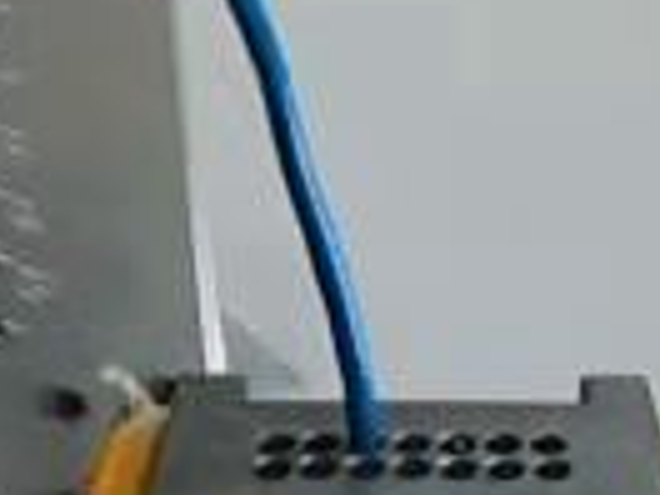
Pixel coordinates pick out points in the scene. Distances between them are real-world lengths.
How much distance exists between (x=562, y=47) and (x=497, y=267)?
0.183 metres

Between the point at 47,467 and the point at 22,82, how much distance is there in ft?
0.367

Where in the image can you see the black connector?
(407,482)

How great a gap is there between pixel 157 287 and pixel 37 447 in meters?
0.058

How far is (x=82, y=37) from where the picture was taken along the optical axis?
0.441 m

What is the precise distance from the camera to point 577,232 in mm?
1204

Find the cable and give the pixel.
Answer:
[267,57]

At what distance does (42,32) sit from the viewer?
0.438m

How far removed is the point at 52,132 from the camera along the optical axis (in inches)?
17.31

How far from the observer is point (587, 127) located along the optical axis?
3.942ft

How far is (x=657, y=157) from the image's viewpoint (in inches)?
47.85

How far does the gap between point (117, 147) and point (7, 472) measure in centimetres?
9.9

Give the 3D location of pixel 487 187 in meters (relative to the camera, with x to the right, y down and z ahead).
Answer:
(0.125, -0.048, 1.185)

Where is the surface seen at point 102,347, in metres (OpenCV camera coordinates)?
(-0.067, 0.029, 0.444)

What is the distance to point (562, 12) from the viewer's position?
1.191 metres

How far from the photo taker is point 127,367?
1.464ft
